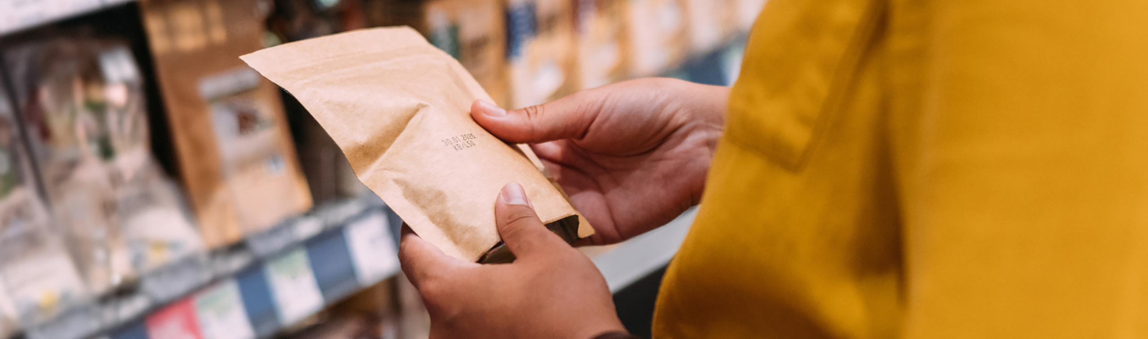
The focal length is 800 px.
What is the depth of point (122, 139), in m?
0.637
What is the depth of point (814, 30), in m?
0.284
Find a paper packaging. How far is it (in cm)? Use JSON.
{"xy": [415, 134], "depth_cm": 43.7}
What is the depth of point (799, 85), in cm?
29.0
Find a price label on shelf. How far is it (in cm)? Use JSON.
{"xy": [294, 286], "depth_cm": 67.6}
